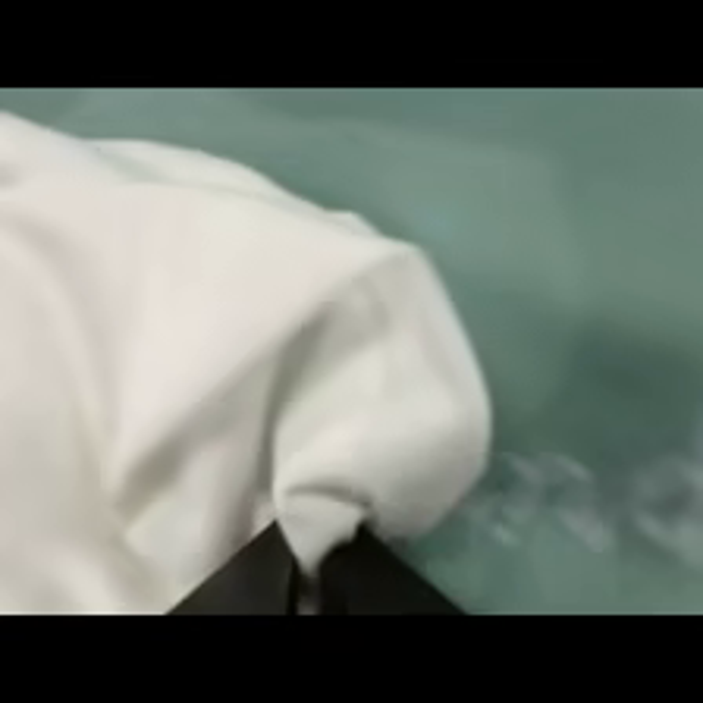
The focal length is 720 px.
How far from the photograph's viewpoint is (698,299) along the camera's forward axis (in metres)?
0.124
